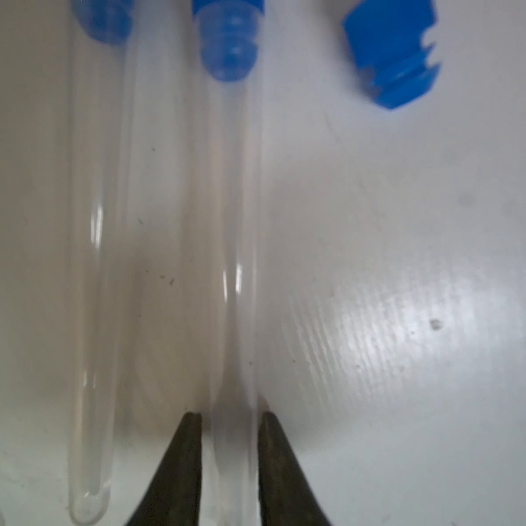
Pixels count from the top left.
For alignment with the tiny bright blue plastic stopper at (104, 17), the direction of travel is left.
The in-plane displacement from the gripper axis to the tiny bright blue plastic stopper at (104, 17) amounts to 2.9 cm to the left and 10.5 cm up.
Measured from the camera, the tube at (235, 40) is 6.7 cm away.
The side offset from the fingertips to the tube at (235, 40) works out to 0.1 cm to the right.
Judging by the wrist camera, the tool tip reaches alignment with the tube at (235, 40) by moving up.
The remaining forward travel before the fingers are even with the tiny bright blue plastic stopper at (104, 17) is 2.2 cm.
